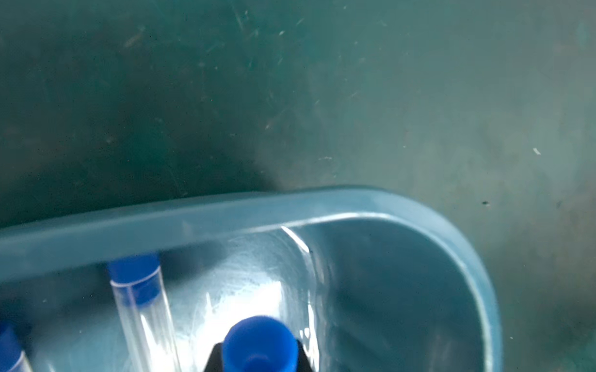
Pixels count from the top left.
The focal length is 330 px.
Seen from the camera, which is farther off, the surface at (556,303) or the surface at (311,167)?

I'd go with the surface at (556,303).

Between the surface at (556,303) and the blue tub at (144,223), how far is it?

That's roughly 0.27 metres.

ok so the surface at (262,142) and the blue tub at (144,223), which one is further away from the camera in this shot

The surface at (262,142) is the more distant one.

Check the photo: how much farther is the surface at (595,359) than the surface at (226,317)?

About 0.14 metres.

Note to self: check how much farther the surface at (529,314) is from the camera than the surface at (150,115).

0.12 metres farther.

